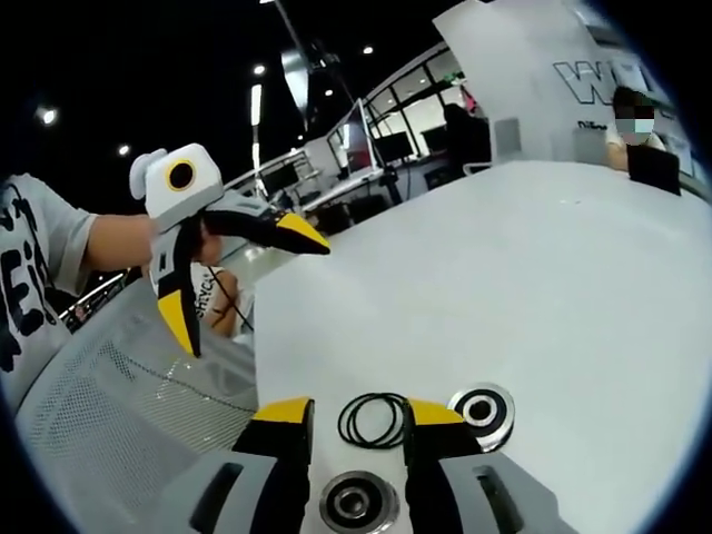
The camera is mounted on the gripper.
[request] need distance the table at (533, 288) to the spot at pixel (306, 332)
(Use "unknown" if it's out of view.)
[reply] The segment joining the table at (533, 288) and the spot at pixel (306, 332) has a length of 25.6 cm.
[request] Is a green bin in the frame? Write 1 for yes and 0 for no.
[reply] 0
